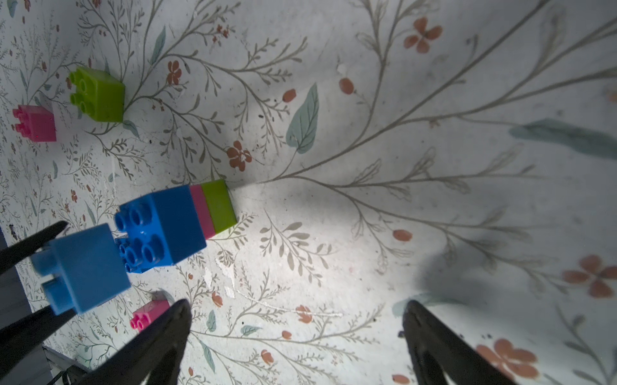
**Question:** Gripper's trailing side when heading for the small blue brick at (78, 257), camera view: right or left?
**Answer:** right

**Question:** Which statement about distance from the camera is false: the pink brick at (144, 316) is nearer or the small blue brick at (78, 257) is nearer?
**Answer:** the pink brick is nearer

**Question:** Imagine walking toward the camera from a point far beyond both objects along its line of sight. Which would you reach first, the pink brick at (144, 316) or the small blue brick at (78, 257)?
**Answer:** the pink brick

